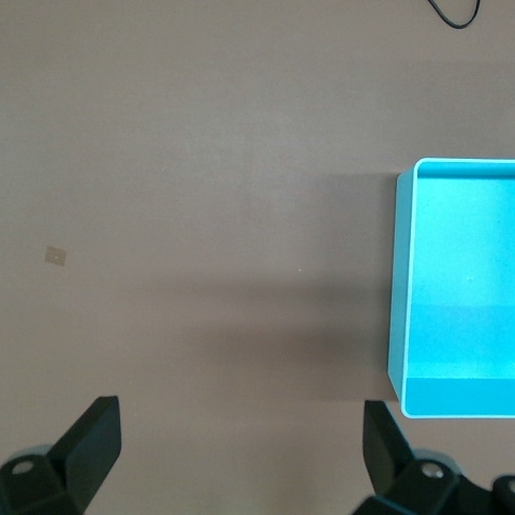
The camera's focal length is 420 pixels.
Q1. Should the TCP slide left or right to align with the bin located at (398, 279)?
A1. right

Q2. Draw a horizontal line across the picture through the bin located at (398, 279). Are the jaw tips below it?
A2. yes

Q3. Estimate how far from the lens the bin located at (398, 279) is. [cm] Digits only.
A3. 56.5

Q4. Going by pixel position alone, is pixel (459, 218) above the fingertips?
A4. yes

